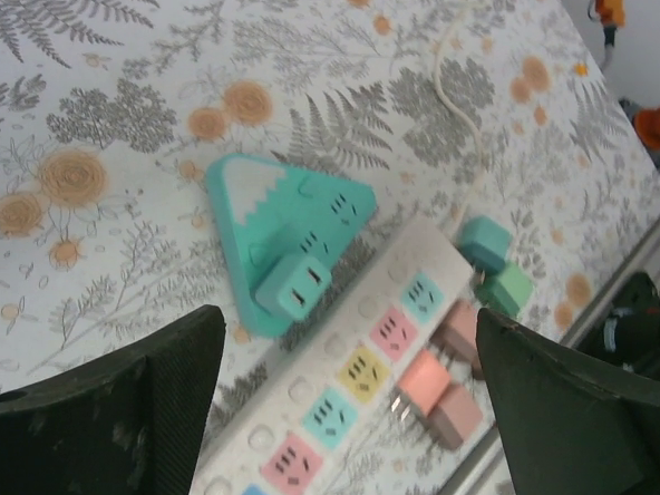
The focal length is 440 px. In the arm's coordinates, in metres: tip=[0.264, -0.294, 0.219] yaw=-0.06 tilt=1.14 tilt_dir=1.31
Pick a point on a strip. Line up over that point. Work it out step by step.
Strip: pixel (349, 406)
Going straight down, the gripper lands at: (240, 341)
Gap right in the picture ≈ 0.080 m
Gap up in the picture ≈ -0.047 m
Picture right, in the arm's axes = (cos(yaw), sin(yaw)) = (cos(-0.06), sin(-0.06)) = (0.998, -0.060)
Picture up, in the arm's axes = (-sin(yaw), cos(yaw)) = (0.060, 0.998)
Move = gap right × picture right + gap up × picture up = 0.080 × (0.998, -0.060) + (-0.047) × (0.060, 0.998) = (0.077, -0.052) m
Goal = tip + move = (0.264, -0.294) + (0.077, -0.052) = (0.341, -0.346) m
Distance to move = √(0.077² + (-0.052)²) = 0.093 m
Lined up to begin with (within 0.02 m)? 0.093 ≥ 0.02, so no
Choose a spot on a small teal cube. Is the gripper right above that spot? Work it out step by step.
Small teal cube: pixel (295, 287)
Going straight down, the gripper lands at: (240, 341)
Gap right in the picture ≈ 0.018 m
Gap up in the picture ≈ 0.031 m
Picture right, in the arm's axes = (cos(yaw), sin(yaw)) = (cos(-0.06), sin(-0.06)) = (0.998, -0.060)
Picture up, in the arm's axes = (-sin(yaw), cos(yaw)) = (0.060, 0.998)
Move = gap right × picture right + gap up × picture up = 0.018 × (0.998, -0.060) + 0.031 × (0.060, 0.998) = (0.020, 0.030) m
Goal = tip + move = (0.264, -0.294) + (0.020, 0.030) = (0.284, -0.264) m
Distance to move = √(0.020² + 0.030²) = 0.036 m
Lined up (within 0.02 m)? 0.036 ≥ 0.02, so no
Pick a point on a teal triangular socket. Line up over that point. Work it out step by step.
Teal triangular socket: pixel (288, 215)
Going straight down, the gripper lands at: (240, 341)
Gap right in the picture ≈ 0.022 m
Gap up in the picture ≈ 0.090 m
Picture right, in the arm's axes = (cos(yaw), sin(yaw)) = (cos(-0.06), sin(-0.06)) = (0.998, -0.060)
Picture up, in the arm's axes = (-sin(yaw), cos(yaw)) = (0.060, 0.998)
Move = gap right × picture right + gap up × picture up = 0.022 × (0.998, -0.060) + 0.090 × (0.060, 0.998) = (0.027, 0.088) m
Goal = tip + move = (0.264, -0.294) + (0.027, 0.088) = (0.291, -0.206) m
Distance to move = √(0.027² + 0.088²) = 0.092 m
Lined up to begin with (within 0.02 m)? 0.092 ≥ 0.02, so no
